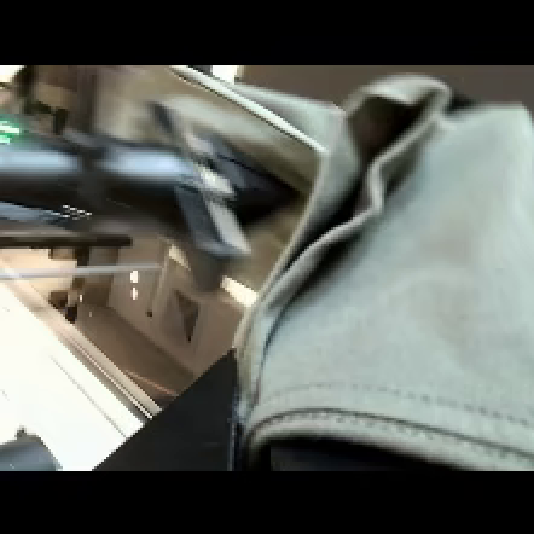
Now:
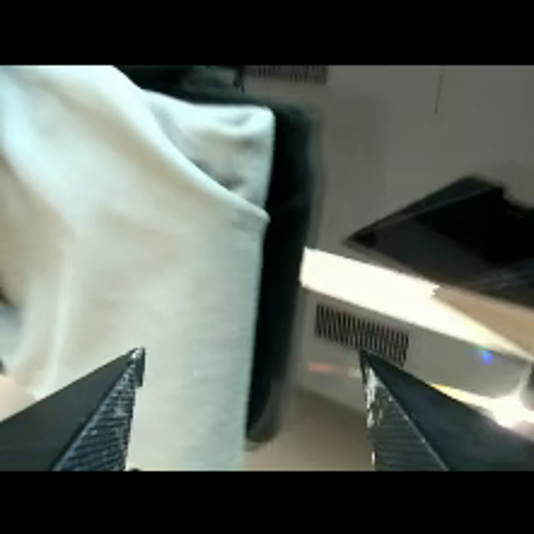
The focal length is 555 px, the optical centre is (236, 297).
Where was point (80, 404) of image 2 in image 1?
on the gripper
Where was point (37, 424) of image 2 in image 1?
on the gripper
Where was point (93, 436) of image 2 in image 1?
on the gripper
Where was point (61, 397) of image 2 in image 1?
on the gripper
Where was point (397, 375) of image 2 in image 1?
on the gripper
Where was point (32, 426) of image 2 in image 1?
on the gripper
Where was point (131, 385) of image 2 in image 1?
on the gripper
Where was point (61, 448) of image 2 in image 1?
on the gripper
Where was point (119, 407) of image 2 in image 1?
on the gripper
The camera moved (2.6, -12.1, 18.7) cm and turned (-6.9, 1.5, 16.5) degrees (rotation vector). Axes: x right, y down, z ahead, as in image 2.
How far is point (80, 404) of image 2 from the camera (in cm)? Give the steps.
Match in image 1: it moves with the camera, so can't triangulate
Depth by eye ≈ 12.5 cm
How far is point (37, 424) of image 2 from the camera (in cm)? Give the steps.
Match in image 1: it moves with the camera, so can't triangulate
Depth by eye ≈ 11.5 cm
